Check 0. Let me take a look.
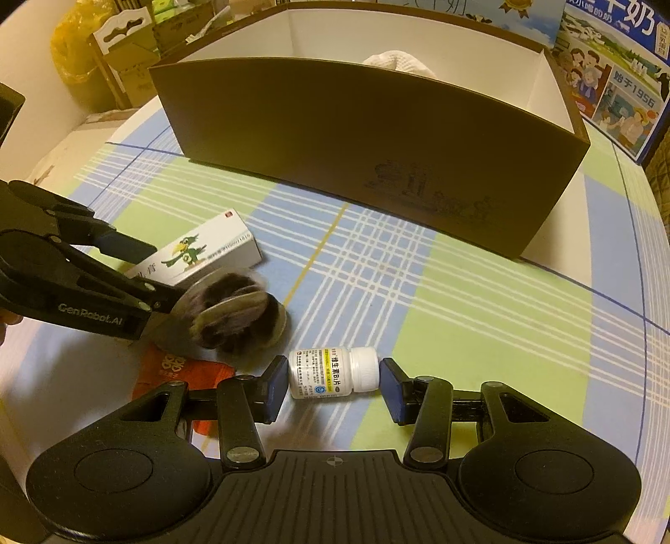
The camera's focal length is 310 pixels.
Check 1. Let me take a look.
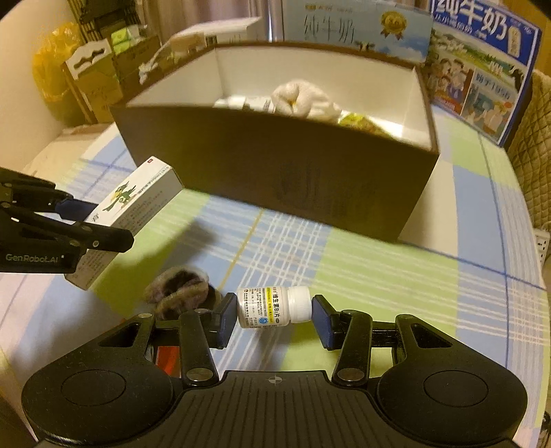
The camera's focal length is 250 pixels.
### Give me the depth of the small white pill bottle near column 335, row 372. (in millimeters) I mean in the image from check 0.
The depth is 141 mm.

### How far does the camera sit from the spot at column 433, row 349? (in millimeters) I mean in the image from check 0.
Estimated at 188 mm.

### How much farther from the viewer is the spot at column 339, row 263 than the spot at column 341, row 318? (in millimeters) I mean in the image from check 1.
Around 139 mm deeper.

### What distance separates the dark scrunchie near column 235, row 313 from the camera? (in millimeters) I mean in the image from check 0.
It's about 149 mm away.

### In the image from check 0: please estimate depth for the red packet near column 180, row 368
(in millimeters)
Estimated at 167 mm.

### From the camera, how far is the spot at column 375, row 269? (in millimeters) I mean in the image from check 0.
219 mm from the camera.

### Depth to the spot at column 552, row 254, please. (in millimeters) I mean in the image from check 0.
218 mm or so.

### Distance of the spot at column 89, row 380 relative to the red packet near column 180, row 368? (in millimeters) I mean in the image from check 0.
My estimate is 103 mm.

